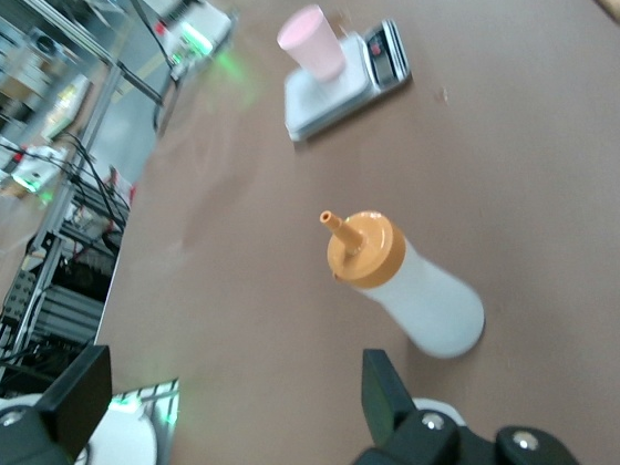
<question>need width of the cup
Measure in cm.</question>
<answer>6.6cm</answer>
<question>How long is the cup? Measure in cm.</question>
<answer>11.2cm</answer>
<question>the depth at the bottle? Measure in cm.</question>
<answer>30.2cm</answer>
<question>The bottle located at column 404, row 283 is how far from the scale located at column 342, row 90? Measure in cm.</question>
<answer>38.6cm</answer>
